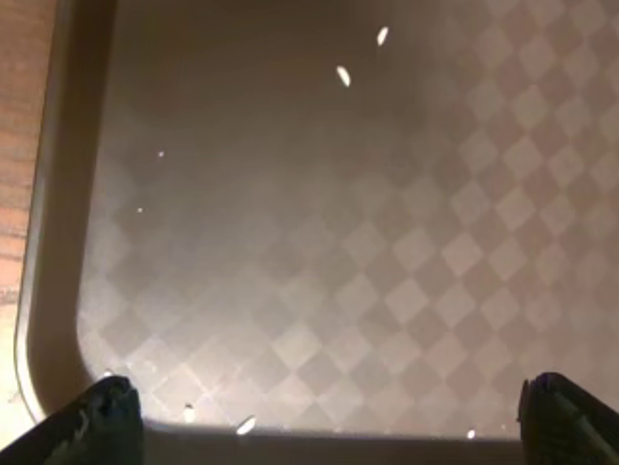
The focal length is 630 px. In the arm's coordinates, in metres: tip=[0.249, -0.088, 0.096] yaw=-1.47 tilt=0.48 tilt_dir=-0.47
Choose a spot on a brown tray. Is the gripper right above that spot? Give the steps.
Brown tray: pixel (392, 232)
Where the gripper would land: (232, 277)
Offset right in the image ≈ 0.053 m
Offset up in the image ≈ 0.013 m
Image right, in the arm's axes = (cos(yaw), sin(yaw)) = (cos(-1.47), sin(-1.47)) = (0.101, -0.995)
Image up, in the arm's axes = (-sin(yaw), cos(yaw)) = (0.995, 0.101)
Move = offset right * image right + offset up * image up = 0.053 * (0.101, -0.995) + 0.013 * (0.995, 0.101) = (0.018, -0.051) m
New position = tip + move = (0.249, -0.088) + (0.018, -0.051) = (0.267, -0.139) m
Length of the move = sqrt(0.018^2 + (-0.051)^2) = 0.054 m
Lined up (within 0.02 m)? 0.054 >= 0.02, so no
